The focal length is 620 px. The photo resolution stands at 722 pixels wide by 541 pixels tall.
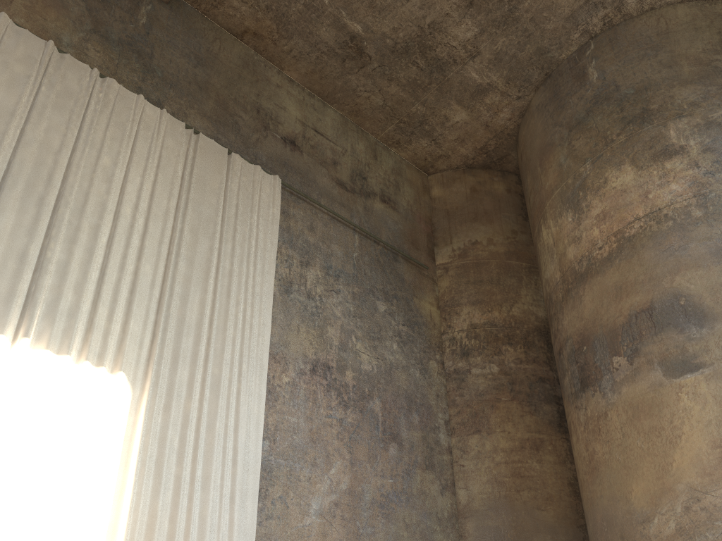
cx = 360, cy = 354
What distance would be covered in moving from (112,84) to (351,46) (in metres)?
4.66

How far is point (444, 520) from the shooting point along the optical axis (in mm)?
9919

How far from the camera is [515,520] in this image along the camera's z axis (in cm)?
994

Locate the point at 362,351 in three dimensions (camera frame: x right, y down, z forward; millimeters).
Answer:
(17, -38, 10125)

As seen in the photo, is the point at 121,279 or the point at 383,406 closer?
the point at 121,279

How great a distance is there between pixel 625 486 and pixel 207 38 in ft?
31.6

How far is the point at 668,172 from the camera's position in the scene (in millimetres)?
9134

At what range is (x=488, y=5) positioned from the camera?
10589mm

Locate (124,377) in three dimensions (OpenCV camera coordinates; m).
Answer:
(-2.65, 0.27, 6.93)

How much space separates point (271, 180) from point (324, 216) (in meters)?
1.24

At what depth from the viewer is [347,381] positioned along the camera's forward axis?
379 inches

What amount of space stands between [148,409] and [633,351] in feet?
21.0

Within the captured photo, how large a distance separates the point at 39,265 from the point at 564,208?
8078 millimetres

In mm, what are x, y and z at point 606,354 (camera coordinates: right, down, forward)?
(3548, 7, 8972)

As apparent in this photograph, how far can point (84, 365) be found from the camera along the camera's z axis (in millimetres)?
6661

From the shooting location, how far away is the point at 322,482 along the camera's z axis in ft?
28.0

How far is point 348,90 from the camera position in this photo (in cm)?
1202

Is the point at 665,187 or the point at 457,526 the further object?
the point at 457,526

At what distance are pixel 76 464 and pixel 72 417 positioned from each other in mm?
489

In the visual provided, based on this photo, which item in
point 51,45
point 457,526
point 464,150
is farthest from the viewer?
point 464,150

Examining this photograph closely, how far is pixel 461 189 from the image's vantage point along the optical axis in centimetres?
1351

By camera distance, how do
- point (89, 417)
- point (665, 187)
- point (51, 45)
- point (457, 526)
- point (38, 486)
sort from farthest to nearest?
point (457, 526), point (665, 187), point (51, 45), point (89, 417), point (38, 486)

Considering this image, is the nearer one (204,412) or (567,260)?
(204,412)
